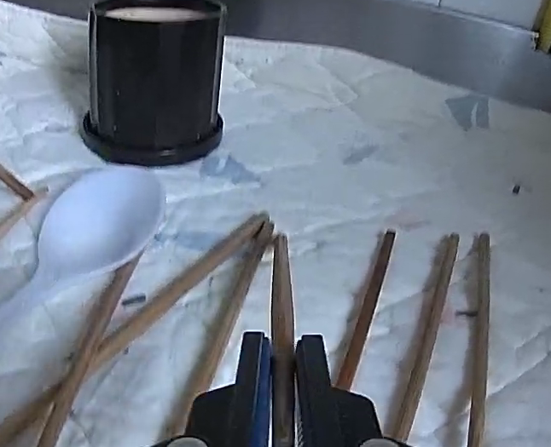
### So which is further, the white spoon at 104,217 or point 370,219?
point 370,219

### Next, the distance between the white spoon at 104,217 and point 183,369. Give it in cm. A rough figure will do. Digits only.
12

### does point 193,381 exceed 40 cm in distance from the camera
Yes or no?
No

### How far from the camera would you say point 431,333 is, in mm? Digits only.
259

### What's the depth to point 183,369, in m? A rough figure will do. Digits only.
0.23

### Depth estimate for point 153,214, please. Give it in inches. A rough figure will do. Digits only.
12

